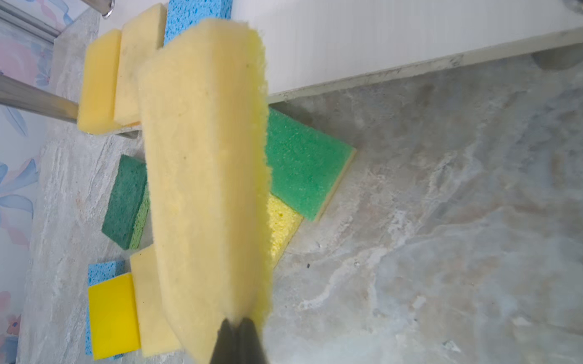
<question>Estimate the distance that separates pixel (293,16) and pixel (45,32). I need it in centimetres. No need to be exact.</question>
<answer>Approximately 74cm.</answer>
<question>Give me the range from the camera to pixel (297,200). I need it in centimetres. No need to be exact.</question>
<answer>The depth is 26cm.</answer>
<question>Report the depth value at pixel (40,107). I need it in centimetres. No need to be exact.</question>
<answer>Close to 29cm.</answer>
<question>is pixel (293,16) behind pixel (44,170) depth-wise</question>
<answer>No</answer>
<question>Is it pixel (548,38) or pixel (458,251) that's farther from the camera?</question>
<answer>Pixel (458,251), I'd say.</answer>
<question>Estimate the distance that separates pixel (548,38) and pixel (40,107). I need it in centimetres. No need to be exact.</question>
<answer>approx 44cm</answer>
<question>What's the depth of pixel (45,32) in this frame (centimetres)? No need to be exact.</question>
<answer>59cm.</answer>
